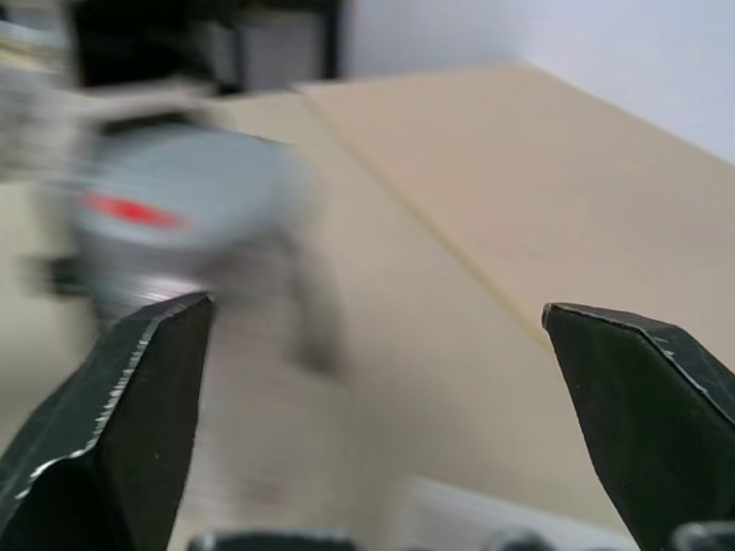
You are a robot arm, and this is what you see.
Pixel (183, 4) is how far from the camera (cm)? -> 14.3
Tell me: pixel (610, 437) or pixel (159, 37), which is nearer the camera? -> pixel (610, 437)
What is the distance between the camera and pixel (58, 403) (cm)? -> 6.2
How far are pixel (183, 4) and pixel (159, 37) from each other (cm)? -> 1.2
